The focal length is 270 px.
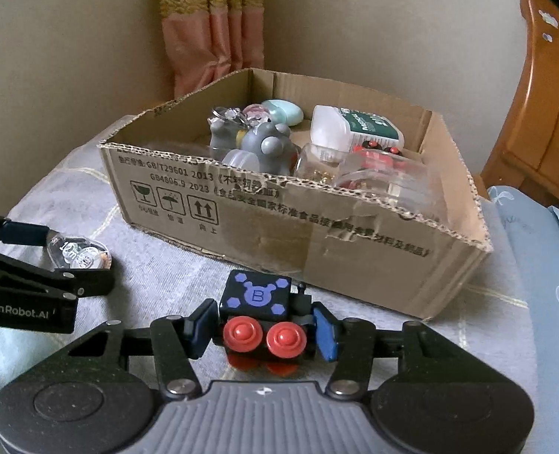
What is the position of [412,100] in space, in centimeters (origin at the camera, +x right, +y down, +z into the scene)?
(40.3, -38.5, 70.6)

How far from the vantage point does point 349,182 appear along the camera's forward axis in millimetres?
180

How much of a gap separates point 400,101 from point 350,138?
0.400 feet

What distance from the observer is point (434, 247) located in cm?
12.3

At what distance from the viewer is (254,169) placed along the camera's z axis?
17.4 centimetres

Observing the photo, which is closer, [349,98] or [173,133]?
[173,133]

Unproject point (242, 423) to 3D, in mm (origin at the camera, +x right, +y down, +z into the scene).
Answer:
(-7, 38, 44)

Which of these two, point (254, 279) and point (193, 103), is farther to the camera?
point (193, 103)

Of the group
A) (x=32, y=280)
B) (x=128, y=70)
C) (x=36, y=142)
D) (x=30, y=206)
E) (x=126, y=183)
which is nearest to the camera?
(x=32, y=280)

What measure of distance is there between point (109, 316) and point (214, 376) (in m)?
0.082

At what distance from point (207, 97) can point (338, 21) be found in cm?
64.9

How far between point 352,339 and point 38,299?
126 mm

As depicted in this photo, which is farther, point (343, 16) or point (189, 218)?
point (343, 16)

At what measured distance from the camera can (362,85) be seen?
2.434 feet

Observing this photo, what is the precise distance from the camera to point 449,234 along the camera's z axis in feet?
0.379

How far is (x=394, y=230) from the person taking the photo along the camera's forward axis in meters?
0.126

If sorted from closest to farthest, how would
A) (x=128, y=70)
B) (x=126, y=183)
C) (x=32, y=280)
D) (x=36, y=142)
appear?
(x=32, y=280) → (x=126, y=183) → (x=36, y=142) → (x=128, y=70)

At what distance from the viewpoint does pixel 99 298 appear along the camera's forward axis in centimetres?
15.9

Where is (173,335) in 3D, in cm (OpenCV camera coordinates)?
(-3.4, 3.5, 8.0)

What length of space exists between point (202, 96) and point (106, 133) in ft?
0.596

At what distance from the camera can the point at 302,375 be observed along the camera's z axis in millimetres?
139

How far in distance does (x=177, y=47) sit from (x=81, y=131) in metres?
0.301

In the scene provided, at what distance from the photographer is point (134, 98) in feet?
1.849
